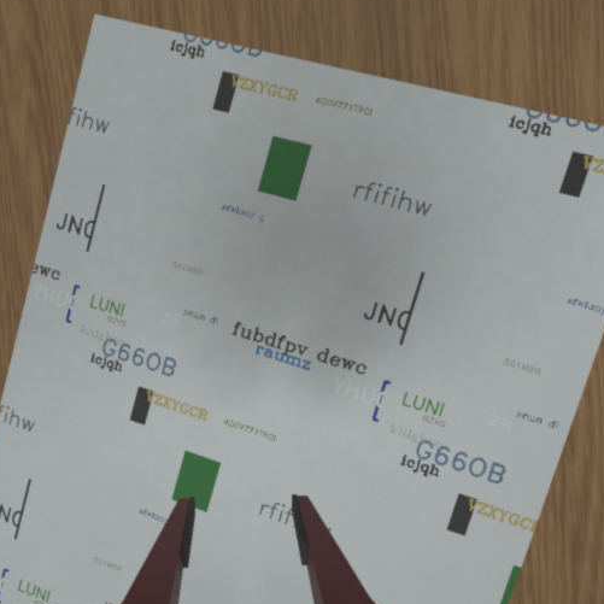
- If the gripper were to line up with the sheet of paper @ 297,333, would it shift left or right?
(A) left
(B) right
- B
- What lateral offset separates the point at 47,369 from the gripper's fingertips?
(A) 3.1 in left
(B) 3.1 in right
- A
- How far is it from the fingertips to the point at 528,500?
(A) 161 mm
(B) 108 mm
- B
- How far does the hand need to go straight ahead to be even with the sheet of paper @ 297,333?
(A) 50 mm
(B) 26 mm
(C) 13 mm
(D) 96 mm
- A
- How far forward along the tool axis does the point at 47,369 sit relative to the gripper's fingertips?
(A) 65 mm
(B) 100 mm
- A
